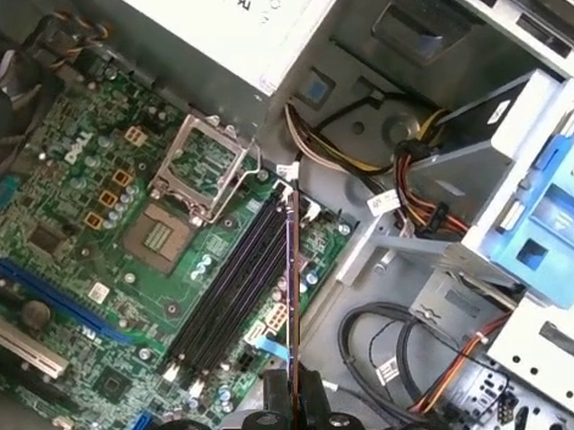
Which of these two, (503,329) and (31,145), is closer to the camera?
(503,329)

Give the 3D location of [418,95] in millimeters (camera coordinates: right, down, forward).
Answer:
(96, -87, 363)

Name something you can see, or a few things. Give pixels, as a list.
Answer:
- ram (293, 275)

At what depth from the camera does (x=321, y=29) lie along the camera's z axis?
0.244m

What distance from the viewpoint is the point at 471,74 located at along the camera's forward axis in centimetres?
27.6

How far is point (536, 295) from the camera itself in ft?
0.712

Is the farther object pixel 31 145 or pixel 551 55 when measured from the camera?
pixel 31 145

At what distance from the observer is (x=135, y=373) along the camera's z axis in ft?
1.123

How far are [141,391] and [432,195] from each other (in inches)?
9.94

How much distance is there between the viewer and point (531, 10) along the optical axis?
214mm

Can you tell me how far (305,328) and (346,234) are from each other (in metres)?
0.078

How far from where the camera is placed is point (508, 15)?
0.213 m

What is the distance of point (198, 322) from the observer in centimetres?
34.2

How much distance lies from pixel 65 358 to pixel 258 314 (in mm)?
146

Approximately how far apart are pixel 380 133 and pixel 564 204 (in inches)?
6.82

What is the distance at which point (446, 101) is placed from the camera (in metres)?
0.338

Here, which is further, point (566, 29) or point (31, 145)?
point (31, 145)

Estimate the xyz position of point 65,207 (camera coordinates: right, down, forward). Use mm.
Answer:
(-161, -5, 339)
